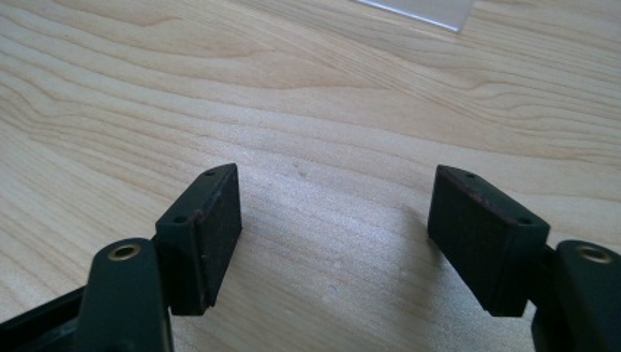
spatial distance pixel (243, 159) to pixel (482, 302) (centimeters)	9
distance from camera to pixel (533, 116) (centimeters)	14
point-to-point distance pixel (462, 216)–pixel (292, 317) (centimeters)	6
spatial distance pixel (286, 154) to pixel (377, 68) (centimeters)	6
